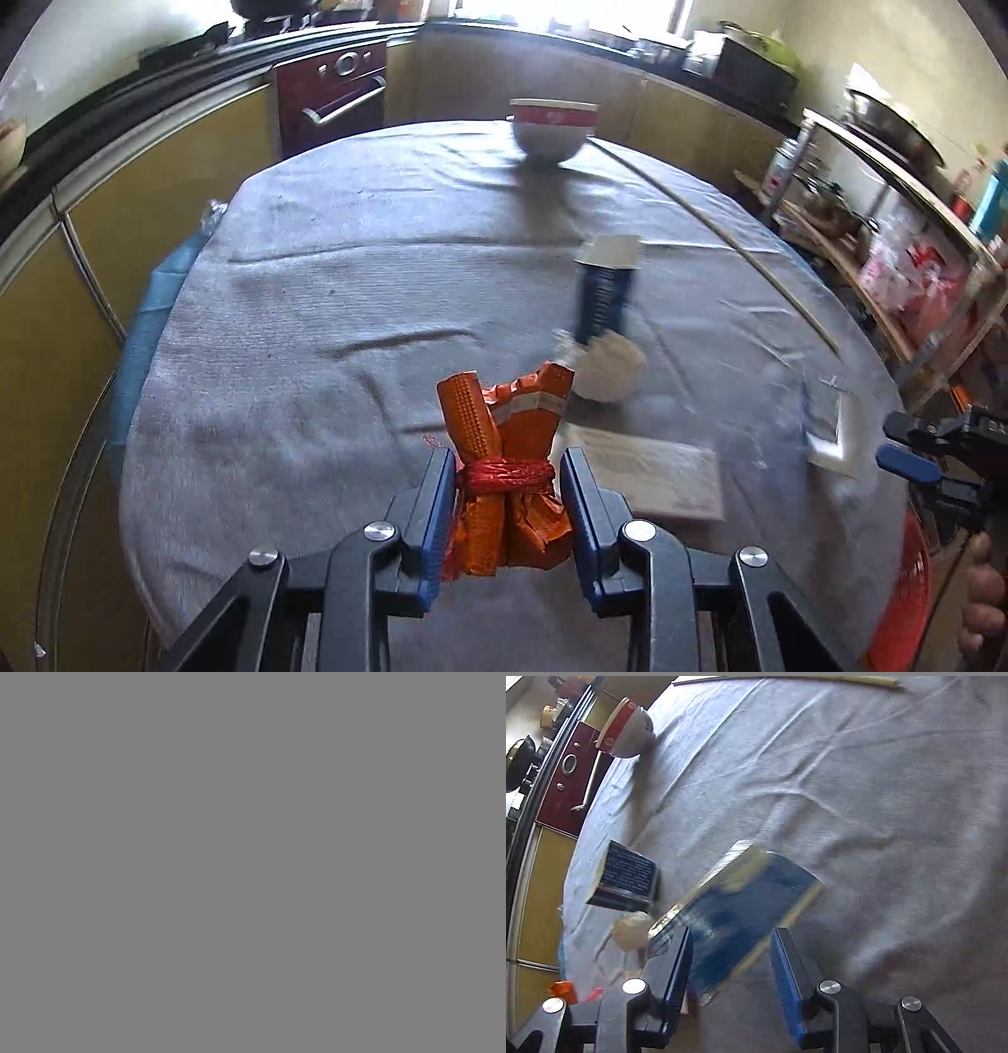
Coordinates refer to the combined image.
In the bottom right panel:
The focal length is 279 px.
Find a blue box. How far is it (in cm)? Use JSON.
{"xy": [628, 877], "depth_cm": 29.6}
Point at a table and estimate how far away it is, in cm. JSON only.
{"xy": [904, 814], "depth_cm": 15.5}
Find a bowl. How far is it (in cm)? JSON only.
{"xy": [627, 731], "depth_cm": 44.3}
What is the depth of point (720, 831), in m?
0.27
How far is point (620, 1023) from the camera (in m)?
0.06
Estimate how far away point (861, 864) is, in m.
0.17
